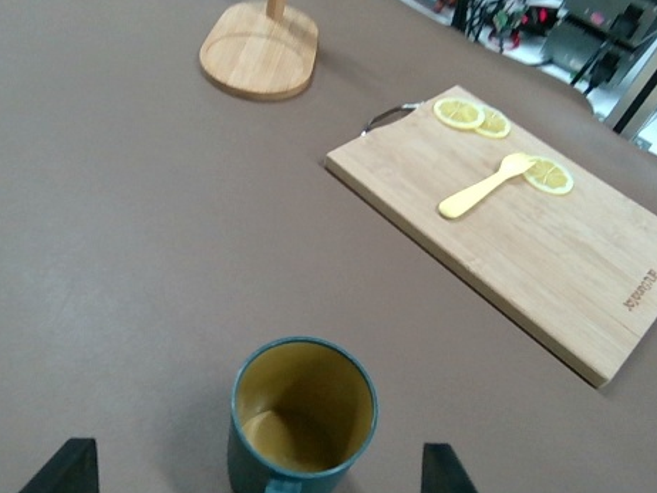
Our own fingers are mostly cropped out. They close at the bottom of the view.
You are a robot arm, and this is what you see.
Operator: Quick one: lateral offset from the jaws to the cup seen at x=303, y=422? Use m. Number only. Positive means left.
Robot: -0.015
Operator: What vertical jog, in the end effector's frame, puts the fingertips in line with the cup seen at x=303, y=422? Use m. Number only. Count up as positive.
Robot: -0.070
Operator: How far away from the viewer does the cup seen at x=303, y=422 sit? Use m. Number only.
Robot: 0.393
